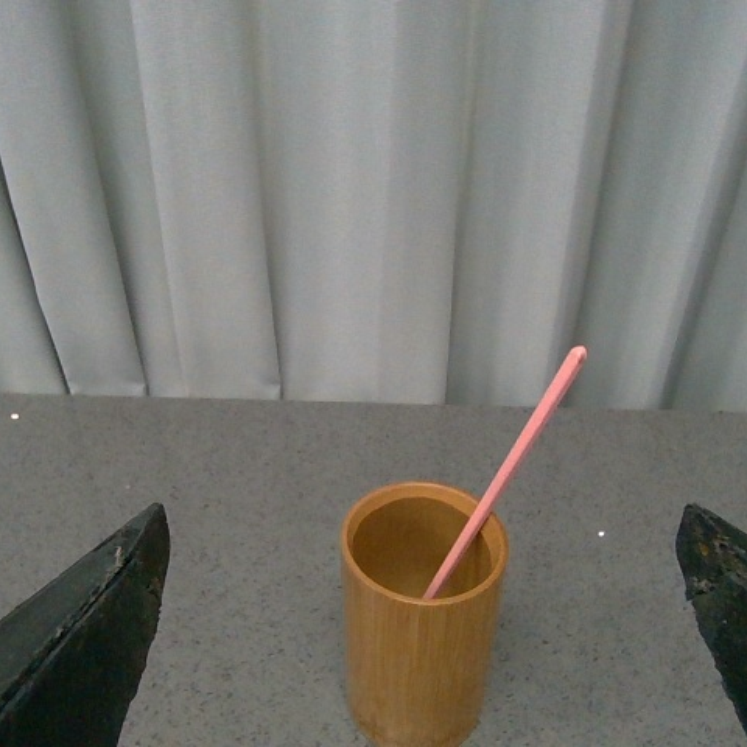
* **jaw alignment to the holder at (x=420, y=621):** 0.8 in right and 6.5 in down
* **measured depth of the holder:** 11.1 in
